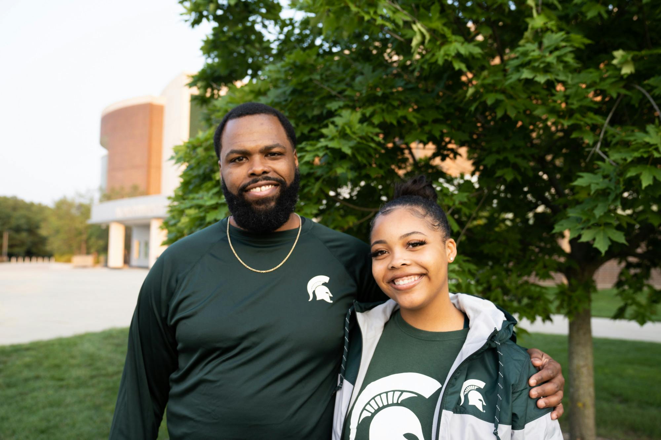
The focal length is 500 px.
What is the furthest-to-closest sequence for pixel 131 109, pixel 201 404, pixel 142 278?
pixel 131 109 → pixel 142 278 → pixel 201 404

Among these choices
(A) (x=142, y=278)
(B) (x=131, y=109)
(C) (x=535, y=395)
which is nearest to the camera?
(C) (x=535, y=395)

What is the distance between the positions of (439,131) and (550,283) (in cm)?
1668

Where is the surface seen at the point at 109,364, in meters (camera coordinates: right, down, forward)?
(-3.52, 2.31, 7.89)

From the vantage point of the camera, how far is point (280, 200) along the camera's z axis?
2162 millimetres

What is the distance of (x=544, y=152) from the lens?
4.16m

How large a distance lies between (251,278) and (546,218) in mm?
3463

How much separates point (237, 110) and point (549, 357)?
1.63 m

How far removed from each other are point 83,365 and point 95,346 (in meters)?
1.19

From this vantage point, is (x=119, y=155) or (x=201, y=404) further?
(x=119, y=155)

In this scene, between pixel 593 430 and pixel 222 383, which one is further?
pixel 593 430

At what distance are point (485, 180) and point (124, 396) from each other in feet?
9.38

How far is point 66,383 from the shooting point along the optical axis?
6.83 m

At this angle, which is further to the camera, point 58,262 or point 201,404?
point 58,262

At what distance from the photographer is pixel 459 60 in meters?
3.18

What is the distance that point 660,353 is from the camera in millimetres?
8703

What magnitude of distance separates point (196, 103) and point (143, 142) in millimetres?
50176

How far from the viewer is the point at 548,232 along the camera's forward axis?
14.8 feet

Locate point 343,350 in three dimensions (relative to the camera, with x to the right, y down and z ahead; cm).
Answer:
(5, 55, 208)

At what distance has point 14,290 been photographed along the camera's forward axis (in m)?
18.8

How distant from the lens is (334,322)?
206 centimetres

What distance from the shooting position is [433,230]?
6.34 feet

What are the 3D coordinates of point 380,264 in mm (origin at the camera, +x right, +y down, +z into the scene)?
(194, 175, 1929)
